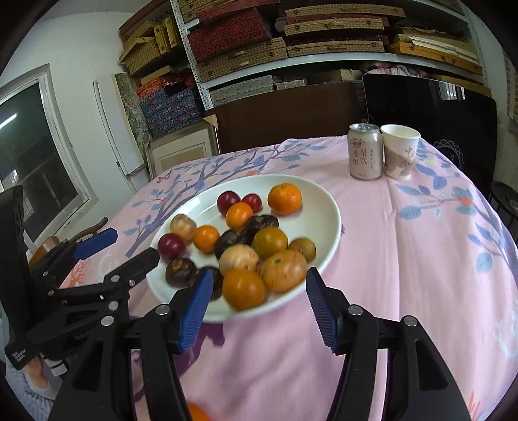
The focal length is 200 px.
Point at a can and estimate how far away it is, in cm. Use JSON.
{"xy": [364, 138], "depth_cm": 26.7}
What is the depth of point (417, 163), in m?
0.291
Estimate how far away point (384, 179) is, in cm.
29.4
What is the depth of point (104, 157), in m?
1.020
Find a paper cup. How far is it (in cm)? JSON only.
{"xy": [400, 139], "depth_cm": 23.4}
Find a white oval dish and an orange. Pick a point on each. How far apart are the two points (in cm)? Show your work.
White oval dish: pixel (319, 221), depth ~ 24.2 cm
Orange: pixel (285, 198), depth ~ 26.0 cm
Gap in the image plane ~ 5.1 cm
Depth gap = 26.0 - 24.2 = 1.8 cm
Total distance = sqrt(gap in the image plane**2 + depth gap**2) = sqrt(5.1**2 + 1.8**2) = 5.4 cm
